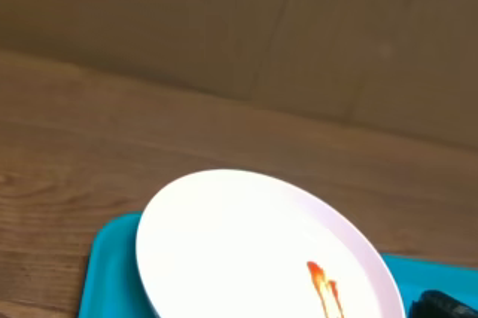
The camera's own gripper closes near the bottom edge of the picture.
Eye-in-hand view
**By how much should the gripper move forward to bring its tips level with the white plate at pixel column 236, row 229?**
About 9.2 inches.

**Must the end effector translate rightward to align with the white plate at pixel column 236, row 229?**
Yes.

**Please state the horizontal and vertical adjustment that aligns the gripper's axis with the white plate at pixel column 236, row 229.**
1.8 inches right, then 6.0 inches down.

